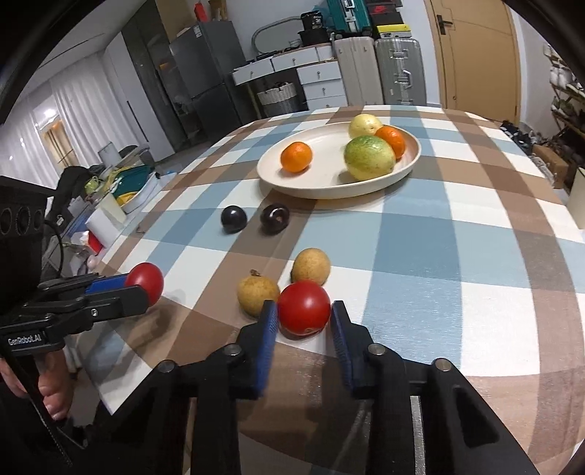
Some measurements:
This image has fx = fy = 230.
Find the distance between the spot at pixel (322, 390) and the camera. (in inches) 4.2 in
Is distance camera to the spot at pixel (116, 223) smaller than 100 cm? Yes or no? Yes
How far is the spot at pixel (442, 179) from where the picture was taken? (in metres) 0.202 m
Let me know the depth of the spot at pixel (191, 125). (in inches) 85.7 in
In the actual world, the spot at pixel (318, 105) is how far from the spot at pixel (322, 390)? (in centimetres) 199.5 cm
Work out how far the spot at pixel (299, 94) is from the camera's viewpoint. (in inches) 65.8 in
